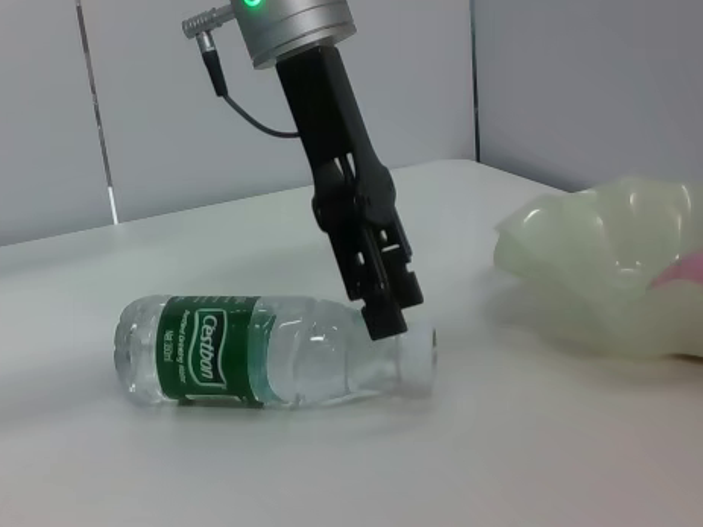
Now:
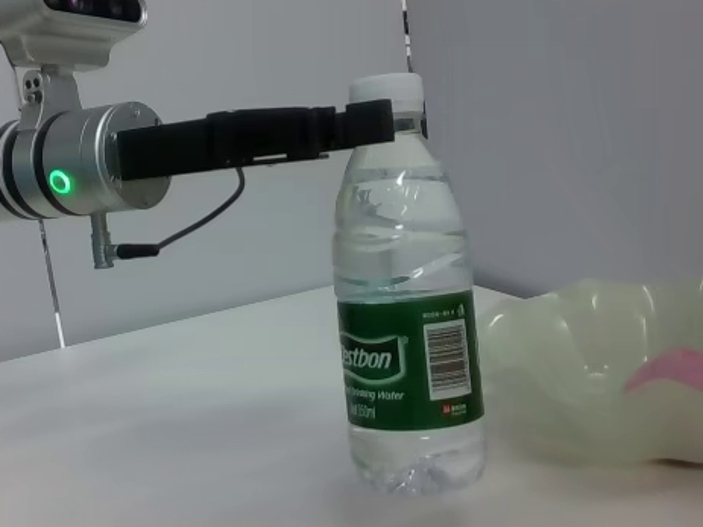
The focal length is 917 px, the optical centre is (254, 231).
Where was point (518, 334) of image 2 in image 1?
[552, 229]
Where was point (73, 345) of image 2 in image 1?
[126, 222]
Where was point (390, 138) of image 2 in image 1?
moved
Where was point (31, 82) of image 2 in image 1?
moved
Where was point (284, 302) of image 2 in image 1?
hidden
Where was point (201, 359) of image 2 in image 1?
[246, 239]
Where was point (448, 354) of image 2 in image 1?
moved
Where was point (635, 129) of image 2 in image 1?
[691, 26]
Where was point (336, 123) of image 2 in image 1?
moved
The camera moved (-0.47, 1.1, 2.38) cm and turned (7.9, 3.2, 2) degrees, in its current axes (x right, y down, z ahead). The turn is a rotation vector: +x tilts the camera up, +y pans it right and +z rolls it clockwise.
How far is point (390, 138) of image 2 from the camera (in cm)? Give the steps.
Match in image 1: it moved, so can't triangulate
Depth by eye: about 39.0 cm
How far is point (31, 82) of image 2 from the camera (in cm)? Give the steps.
Match in image 1: it moved, so can't triangulate
Depth by eye: about 50.1 cm
